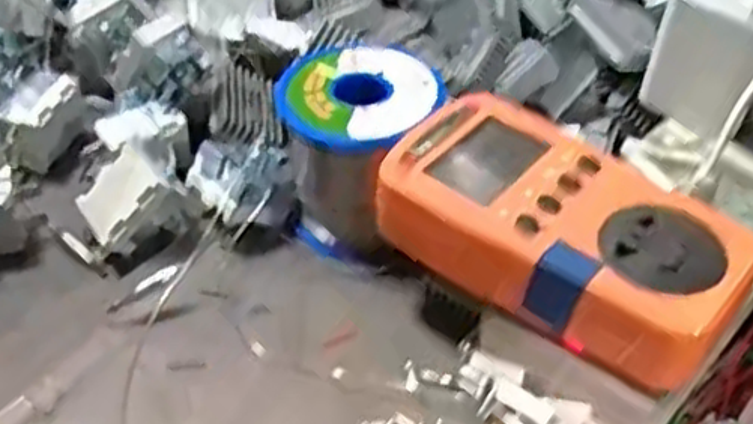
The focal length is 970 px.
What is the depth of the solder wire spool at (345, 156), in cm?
40.5
